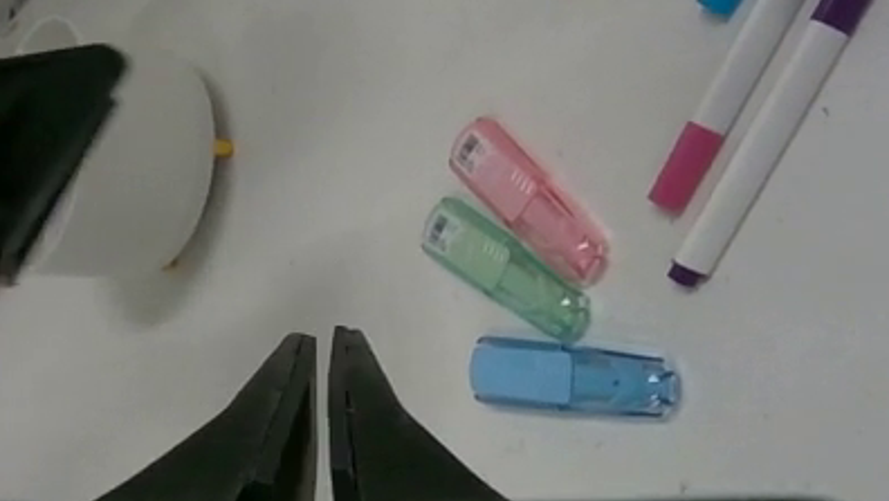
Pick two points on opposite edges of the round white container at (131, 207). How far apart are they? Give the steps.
Real span ≈ 12.8 cm
Opposite edges: (97, 275), (195, 73)
Span in the image = √((195 − 97)² + (275 − 73)²) = 225 px
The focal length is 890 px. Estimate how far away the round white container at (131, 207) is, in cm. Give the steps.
Depth = focal length × real span / span in the image = 890 × 12.8 / 225 = 50.6 cm
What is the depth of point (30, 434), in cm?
70.4
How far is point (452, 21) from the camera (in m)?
0.398
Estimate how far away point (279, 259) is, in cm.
47.7
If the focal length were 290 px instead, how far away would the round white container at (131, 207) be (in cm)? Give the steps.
Depth = focal length × real span / span in the image = 290 × 12.8 / 225 = 16.5 cm
